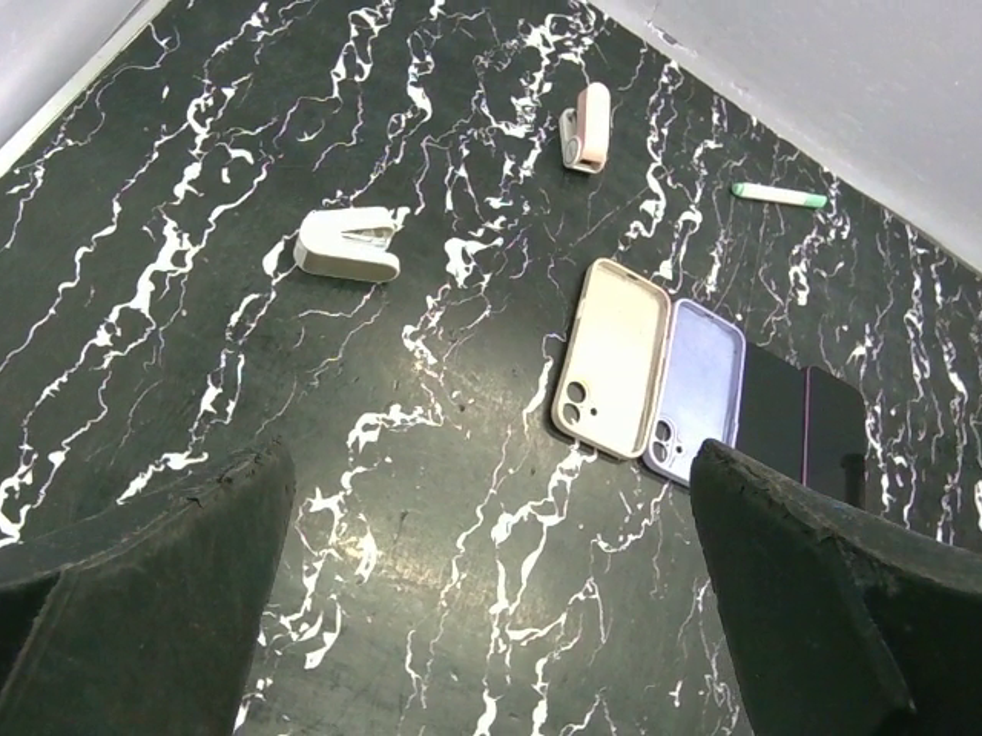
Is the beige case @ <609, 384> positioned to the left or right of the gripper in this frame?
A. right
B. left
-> A
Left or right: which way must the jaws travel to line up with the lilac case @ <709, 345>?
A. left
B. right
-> B
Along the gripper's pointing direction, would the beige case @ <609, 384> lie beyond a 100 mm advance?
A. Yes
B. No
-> A
